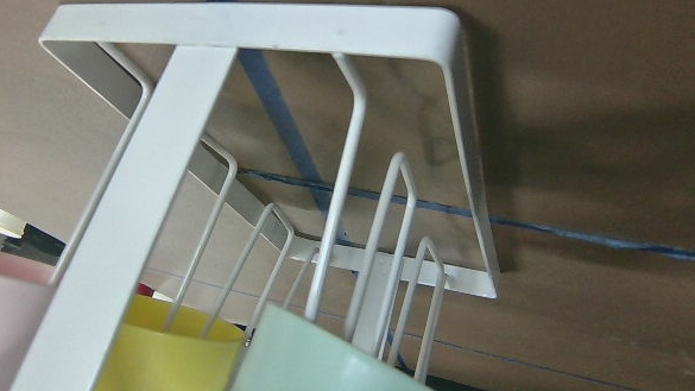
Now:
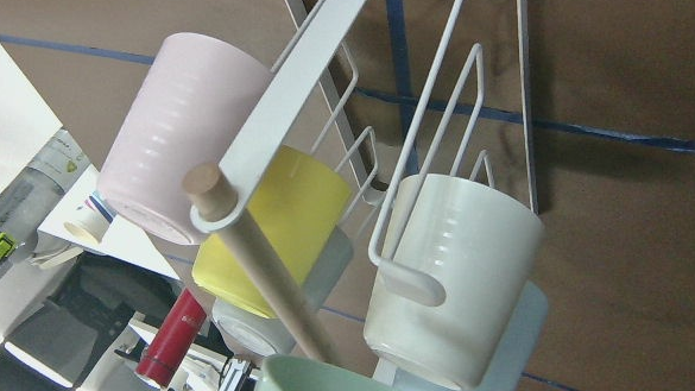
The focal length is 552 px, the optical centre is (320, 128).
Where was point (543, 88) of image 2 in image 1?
[499, 187]
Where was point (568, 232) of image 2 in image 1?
[533, 292]
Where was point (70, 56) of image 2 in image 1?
out of view
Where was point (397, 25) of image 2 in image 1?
[279, 111]
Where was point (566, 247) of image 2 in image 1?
[530, 301]
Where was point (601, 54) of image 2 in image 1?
[587, 166]
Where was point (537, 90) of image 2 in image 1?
[491, 189]
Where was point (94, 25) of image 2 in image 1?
out of view
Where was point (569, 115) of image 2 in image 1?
[536, 213]
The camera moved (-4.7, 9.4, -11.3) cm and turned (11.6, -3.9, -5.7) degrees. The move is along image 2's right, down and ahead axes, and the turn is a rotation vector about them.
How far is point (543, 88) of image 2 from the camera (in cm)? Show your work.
In image 1: (499, 187)
Lens distortion: small
Corrected for the turn = (499, 187) rotated by (-11.6, 3.9, 5.7) degrees = (538, 328)
Shift in y = 328 - 88 = 240 px
Pixels from centre = 328 - 128 = 200 px
Depth = (focal length × move down - pixels from centre × move ahead) / shift = (552 × 9.4 - 200 × (-11.3)) / 240 = (5188.8 - (-2260)) / 240 = 7448.8 / 240 = 31.0 cm
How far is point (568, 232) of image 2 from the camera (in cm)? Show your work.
In image 1: (533, 292)
Lens distortion: small
Corrected for the turn = (533, 292) rotated by (-11.6, 3.9, 5.7) degrees = (574, 456)
Shift in y = 456 - 232 = 224 px
Pixels from centre = 456 - 128 = 328 px
Depth = (focal length × move down - pixels from centre × move ahead) / shift = (552 × 9.4 - 328 × (-11.3)) / 224 = (5188.8 - (-3706.4)) / 224 = 8895.2 / 224 = 39.7 cm
